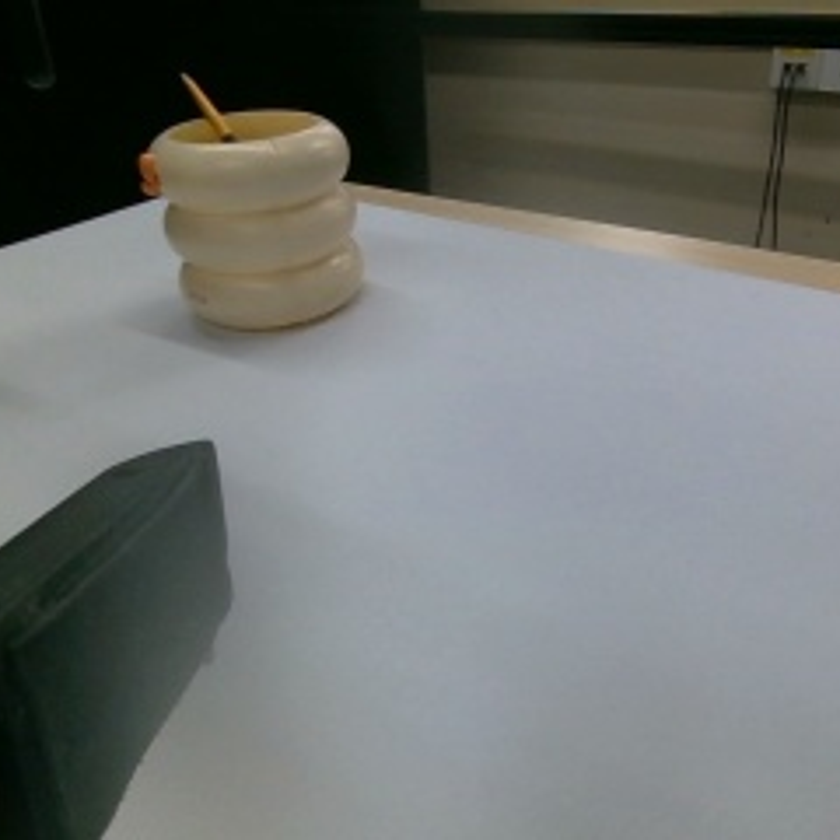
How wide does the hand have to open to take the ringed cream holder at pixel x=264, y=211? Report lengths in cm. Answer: 9.9
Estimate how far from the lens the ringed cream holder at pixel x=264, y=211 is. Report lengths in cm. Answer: 37.7
